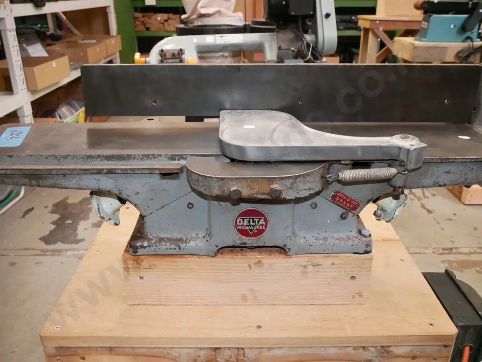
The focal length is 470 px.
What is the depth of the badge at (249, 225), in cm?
74.3
